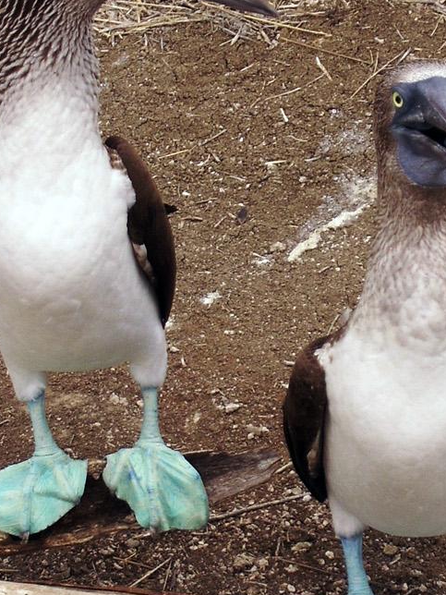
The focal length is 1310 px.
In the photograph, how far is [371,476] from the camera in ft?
10.5

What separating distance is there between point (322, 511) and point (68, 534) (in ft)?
2.66

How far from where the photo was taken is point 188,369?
4897mm

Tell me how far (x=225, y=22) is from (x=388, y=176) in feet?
11.5

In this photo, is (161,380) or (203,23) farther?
(203,23)

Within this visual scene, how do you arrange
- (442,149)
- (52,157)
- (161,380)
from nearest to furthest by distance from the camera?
(442,149), (52,157), (161,380)

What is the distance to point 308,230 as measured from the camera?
212 inches

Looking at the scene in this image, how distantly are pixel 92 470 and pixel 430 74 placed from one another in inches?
81.0

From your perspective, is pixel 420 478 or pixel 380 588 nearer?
pixel 420 478

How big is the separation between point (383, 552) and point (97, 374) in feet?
4.58

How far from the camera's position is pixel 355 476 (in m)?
3.25

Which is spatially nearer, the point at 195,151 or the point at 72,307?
the point at 72,307

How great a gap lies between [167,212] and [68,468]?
0.86 metres

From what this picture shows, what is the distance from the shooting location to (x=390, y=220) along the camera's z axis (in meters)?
3.10

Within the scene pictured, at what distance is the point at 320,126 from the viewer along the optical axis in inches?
230

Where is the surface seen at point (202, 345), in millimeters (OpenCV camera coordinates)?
(-77, 180, 4985)

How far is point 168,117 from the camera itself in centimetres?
597

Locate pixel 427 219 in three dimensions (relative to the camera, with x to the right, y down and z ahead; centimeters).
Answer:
(48, -18, 304)

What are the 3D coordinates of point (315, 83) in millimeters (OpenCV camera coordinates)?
(432, -999, 6051)

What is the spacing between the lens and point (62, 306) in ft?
11.8

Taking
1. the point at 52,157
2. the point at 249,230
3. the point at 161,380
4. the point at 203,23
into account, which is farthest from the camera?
the point at 203,23

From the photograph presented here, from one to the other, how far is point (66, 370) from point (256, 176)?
194cm

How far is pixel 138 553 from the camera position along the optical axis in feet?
13.6
